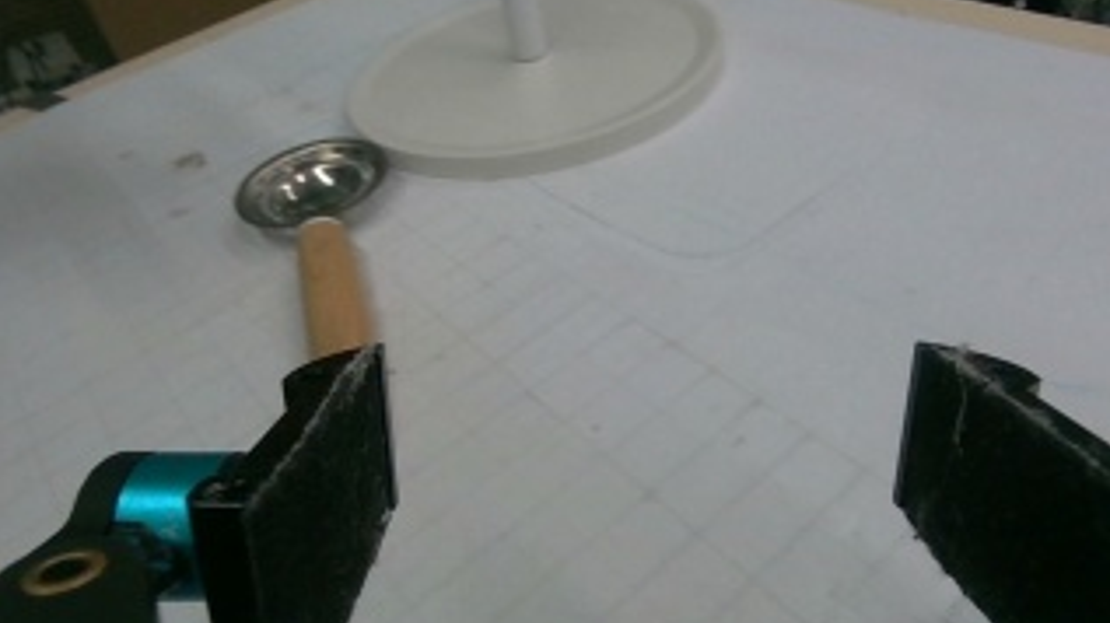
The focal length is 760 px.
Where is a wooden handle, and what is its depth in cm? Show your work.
Pixel: (337, 316)
Endpoints: (301, 291), (364, 282)
Span in the image = sqrt((364 - 301)^2 + (291 - 282)^2) = 64 px
Physical span: about 2.3 cm
Distance from the camera = focal length * physical span / span in the image = 760 * 2.3 / 64 = 27.3 cm
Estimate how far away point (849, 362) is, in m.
0.241
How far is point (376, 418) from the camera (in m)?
0.097
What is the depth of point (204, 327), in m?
0.311
